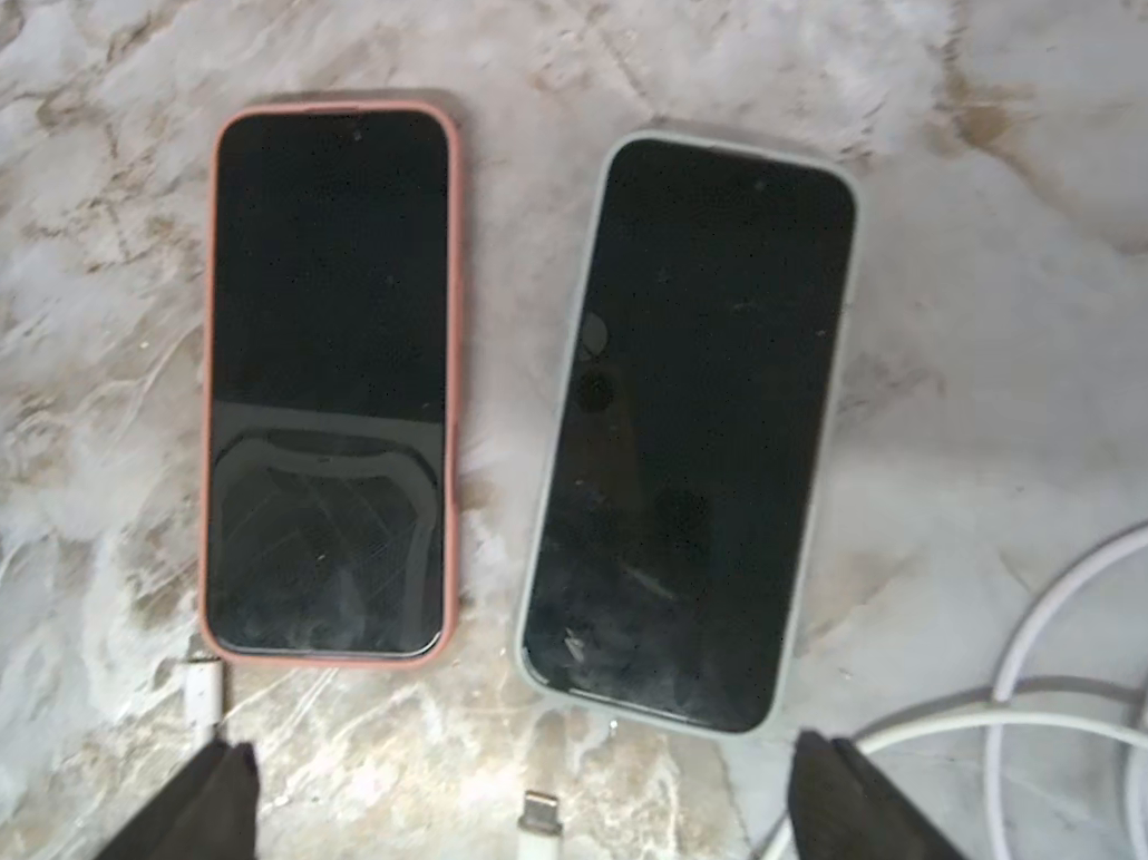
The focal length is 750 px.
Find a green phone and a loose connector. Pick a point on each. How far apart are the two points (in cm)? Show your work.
Green phone: at (694, 433), depth ≈ 20.4 cm
Loose connector: at (535, 817), depth ≈ 20.7 cm
Difference across the image ≈ 10.8 cm
Depth difference = 20.7 - 20.4 = 0.3 cm
Total distance = √(difference across the image² + depth difference²) = √(10.8² + 0.3²) = 10.8 cm
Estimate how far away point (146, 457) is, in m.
0.226
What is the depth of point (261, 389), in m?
0.215
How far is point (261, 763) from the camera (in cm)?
21.7
